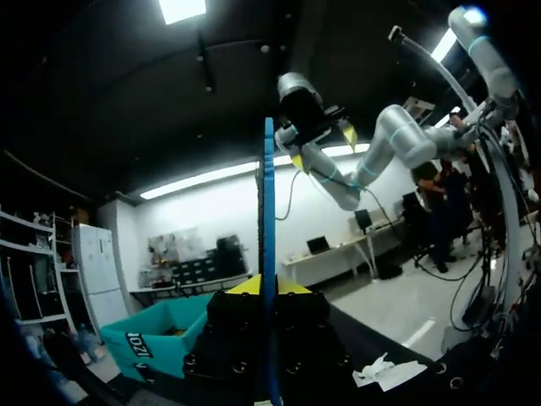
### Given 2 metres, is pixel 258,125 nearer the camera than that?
No

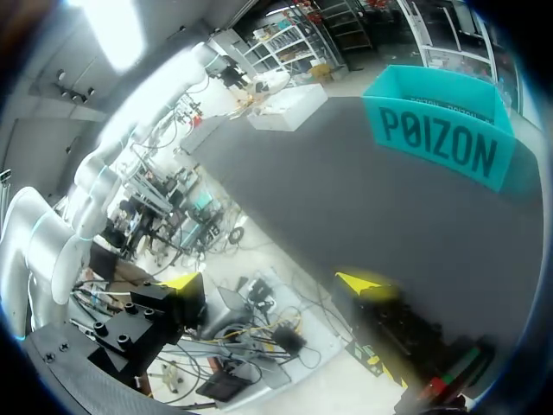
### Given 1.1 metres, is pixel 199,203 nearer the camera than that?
No

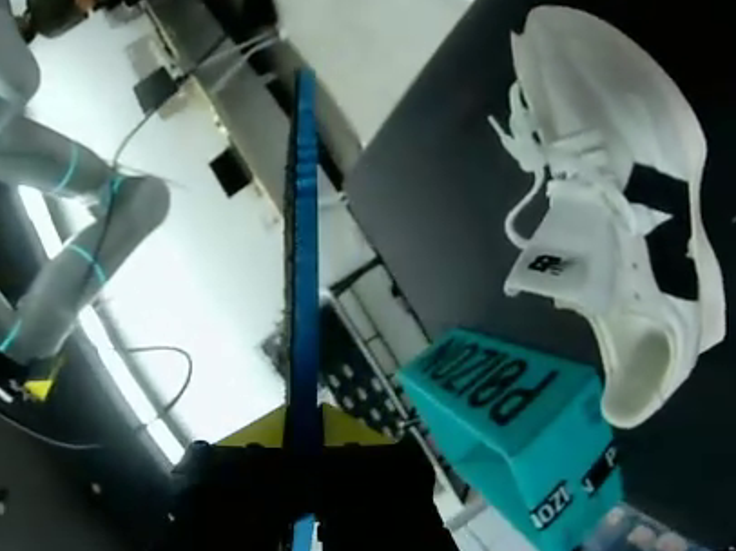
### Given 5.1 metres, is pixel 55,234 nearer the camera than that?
Yes

